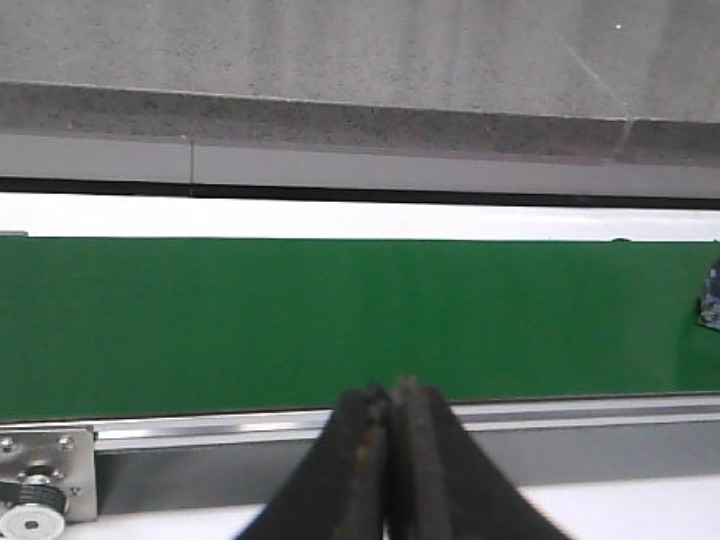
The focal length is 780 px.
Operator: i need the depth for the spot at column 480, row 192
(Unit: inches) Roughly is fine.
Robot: 28 inches.
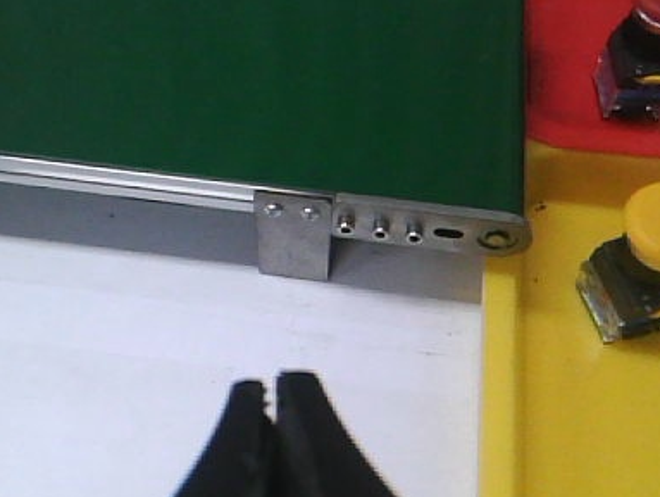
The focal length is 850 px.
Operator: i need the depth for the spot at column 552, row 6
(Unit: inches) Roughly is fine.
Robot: 20 inches.
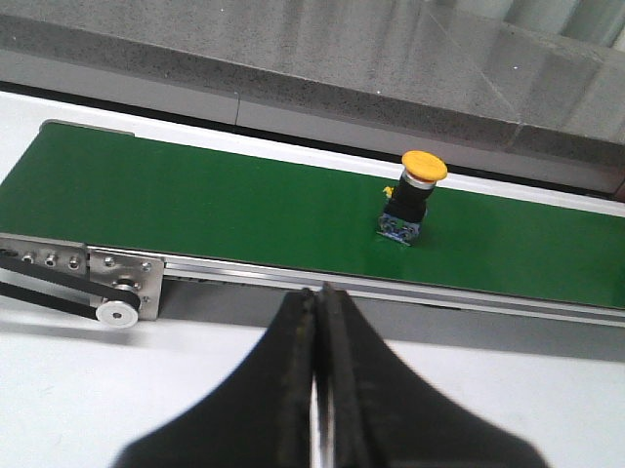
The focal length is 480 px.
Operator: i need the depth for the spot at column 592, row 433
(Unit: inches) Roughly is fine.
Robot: 16 inches.
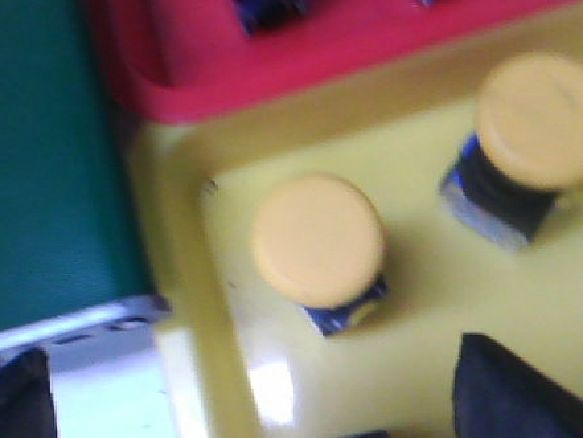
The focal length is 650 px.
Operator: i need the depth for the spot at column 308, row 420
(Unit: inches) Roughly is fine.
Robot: 10 inches.
